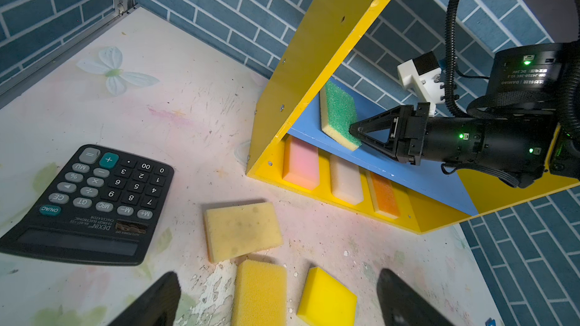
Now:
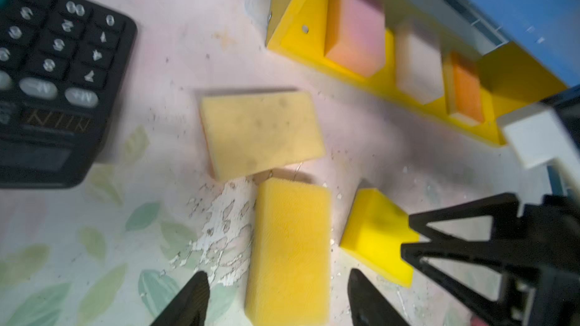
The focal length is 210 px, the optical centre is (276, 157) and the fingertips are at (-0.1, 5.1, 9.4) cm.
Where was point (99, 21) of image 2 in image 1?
[156, 171]
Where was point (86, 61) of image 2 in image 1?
[148, 194]
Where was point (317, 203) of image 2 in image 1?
[277, 277]
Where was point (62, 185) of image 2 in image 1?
[135, 263]
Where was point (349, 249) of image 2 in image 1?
[302, 314]
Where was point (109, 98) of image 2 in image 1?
[157, 213]
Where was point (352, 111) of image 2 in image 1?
[303, 212]
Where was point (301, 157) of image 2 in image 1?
[266, 245]
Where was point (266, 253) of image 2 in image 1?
[241, 314]
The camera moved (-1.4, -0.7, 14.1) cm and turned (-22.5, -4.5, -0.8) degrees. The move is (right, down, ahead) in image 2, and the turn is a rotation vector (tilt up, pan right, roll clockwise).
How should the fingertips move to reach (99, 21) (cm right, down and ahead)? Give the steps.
In image 1: (156, 171)
Lens distortion: small
Corrected for the turn = (156, 171) rotated by (22.5, 4.5, 0.8) degrees = (172, 85)
Disparity in x = 172 − 99 = 73 px
Pixels from centre = 172 − 276 = -104 px
Depth = (focal length × move right − pixels from centre × move ahead) / disparity = (210 × (-1.4) − (-104) × 14.1) / 73 = (-294 − (-1466.4)) / 73 = 1172.4 / 73 = 16.1 cm
Right of the camera ≈ -13.5 cm
Down from the camera ≈ -9.8 cm
Offset = (right, down, depth) − fingertips = (-13.5, -9.8, 16.1) − (-0.1, 5.1, 9.4) = (-13.4, -14.9, 6.7) cm
Would the fingertips close on that exact spot? no
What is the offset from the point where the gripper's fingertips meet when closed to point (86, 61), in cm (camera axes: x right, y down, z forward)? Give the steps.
In image 1: (148, 194)
Lens distortion: small
Corrected for the turn = (148, 194) rotated by (22.5, 4.5, 0.8) degrees = (169, 109)
Disparity in x = 169 − 86 = 83 px
Pixels from centre = 169 − 276 = -107 px
Depth = (focal length × move right − pixels from centre × move ahead) / disparity = (210 × (-1.4) − (-107) × 14.1) / 83 = (-294 − (-1508.7)) / 83 = 1214.7 / 83 = 14.6 cm
Right of the camera ≈ -13.2 cm
Down from the camera ≈ -6.3 cm
Offset = (right, down, depth) − fingertips = (-13.2, -6.3, 14.6) − (-0.1, 5.1, 9.4) = (-13.1, -11.4, 5.2) cm
Would the fingertips close on that exact spot? no
